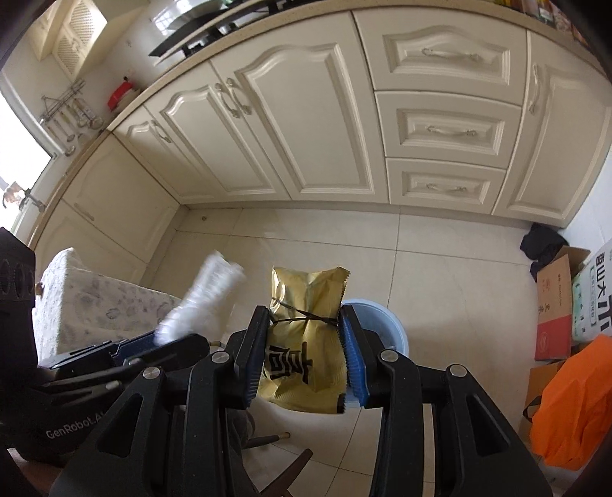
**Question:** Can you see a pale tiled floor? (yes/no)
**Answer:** yes

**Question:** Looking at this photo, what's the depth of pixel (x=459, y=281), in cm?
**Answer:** 63.4 centimeters

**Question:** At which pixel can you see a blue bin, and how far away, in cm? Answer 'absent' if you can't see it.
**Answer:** (x=390, y=325), 47.0 centimeters

